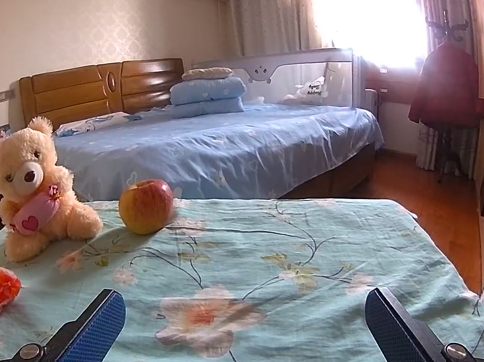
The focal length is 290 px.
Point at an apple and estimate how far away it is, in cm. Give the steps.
Pixel: (145, 206)
Opposite edges: (118, 211), (174, 203)
Span in pixels = √((174 − 118)² + (211 − 203)²) = 57 px
True span ≈ 9.0 cm
Distance from the camera = focal length × true span / span in pixels = 290 × 9.0 / 57 = 45.8 cm
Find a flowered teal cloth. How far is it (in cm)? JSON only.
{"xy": [257, 274], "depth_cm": 34.2}
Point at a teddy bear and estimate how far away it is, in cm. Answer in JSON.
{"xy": [32, 190], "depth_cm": 35.4}
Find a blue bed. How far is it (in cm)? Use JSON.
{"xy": [219, 147], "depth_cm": 83.8}
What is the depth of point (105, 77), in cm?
230.3
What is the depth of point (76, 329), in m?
0.073
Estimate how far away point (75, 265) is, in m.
0.370
